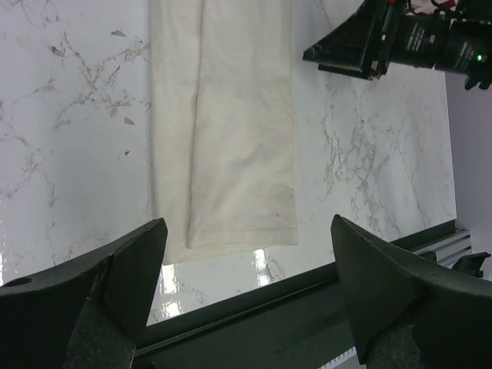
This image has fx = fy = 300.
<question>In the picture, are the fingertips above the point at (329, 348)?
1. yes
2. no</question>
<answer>1</answer>
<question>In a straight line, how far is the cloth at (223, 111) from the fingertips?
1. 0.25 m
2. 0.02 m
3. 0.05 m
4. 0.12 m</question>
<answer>1</answer>
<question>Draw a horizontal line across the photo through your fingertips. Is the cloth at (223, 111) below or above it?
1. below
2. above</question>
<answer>2</answer>
